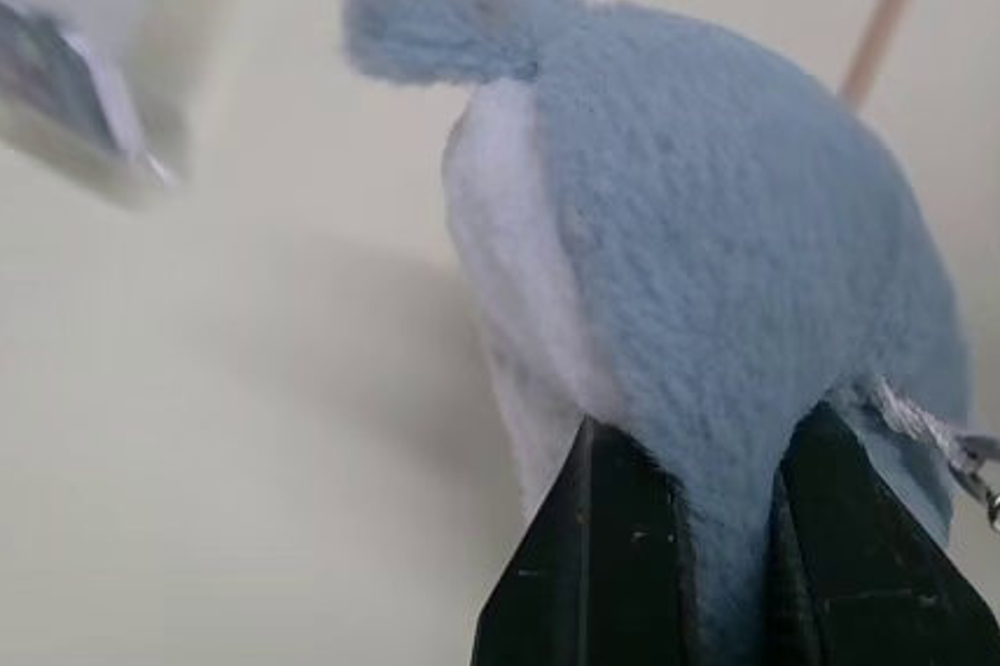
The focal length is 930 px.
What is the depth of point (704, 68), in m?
0.083
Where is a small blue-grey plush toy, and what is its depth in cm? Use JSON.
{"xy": [697, 253], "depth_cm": 7.4}
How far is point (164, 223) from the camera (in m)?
0.233
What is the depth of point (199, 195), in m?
0.231
